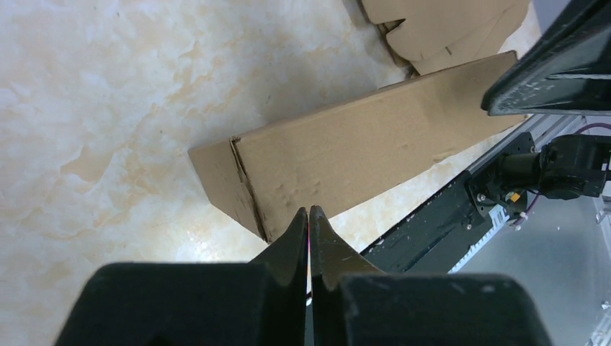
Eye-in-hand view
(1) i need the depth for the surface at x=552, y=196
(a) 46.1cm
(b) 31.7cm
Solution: (a)
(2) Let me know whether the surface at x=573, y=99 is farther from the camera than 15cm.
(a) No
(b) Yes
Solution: (b)
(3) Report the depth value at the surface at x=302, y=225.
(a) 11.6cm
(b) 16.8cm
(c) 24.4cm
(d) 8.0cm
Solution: (a)
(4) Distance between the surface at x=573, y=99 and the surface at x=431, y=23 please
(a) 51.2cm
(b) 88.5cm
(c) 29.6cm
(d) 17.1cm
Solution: (c)
